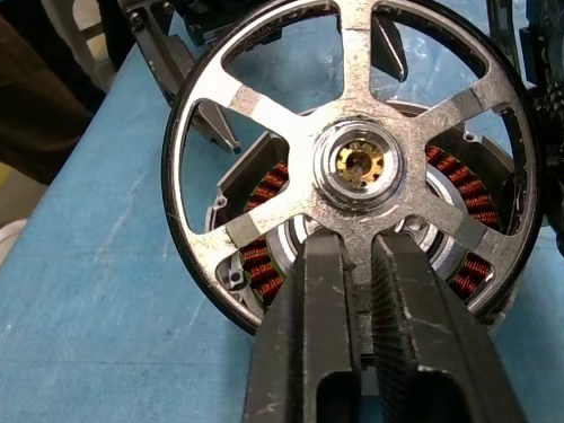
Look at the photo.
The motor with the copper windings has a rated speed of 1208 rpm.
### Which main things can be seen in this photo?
A spoked metal wheel, a motor housing with copper windings, black gripper fingers and a blue work surface are in view.

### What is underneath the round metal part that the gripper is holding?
A motor part with a ring of copper coils is underneath it.

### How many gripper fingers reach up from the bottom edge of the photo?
Two

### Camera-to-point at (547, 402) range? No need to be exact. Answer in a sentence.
The point at (547, 402) has a depth from the camera of 0.13 m.

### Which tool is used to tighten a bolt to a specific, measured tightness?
A torque wrench

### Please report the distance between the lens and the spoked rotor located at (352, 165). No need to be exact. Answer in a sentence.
The scene depth at the spoked rotor located at (352, 165) is 0.10 m.

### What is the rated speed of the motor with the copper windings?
1208 rpm

